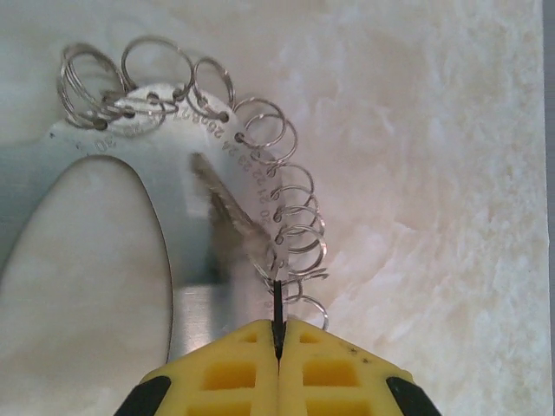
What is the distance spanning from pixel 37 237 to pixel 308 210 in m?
0.10

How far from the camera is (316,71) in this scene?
16.5 cm

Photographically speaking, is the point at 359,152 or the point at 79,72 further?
the point at 359,152

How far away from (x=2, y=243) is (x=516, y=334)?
352mm

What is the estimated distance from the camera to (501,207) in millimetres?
273

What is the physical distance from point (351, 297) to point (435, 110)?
136 millimetres

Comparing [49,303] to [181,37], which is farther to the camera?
[181,37]

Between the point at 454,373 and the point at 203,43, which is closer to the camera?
the point at 203,43

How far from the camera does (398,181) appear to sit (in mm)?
198

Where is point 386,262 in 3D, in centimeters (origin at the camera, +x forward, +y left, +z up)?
(19.1, -6.1, -2.8)

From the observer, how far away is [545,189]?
32.4 centimetres

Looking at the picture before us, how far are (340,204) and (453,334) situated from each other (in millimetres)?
137

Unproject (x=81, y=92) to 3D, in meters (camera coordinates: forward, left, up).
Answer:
(0.109, 0.063, 0.039)

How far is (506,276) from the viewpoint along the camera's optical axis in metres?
0.28

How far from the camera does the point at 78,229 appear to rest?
4.26 inches

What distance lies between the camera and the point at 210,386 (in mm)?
70

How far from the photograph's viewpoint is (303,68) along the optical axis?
16.0 centimetres
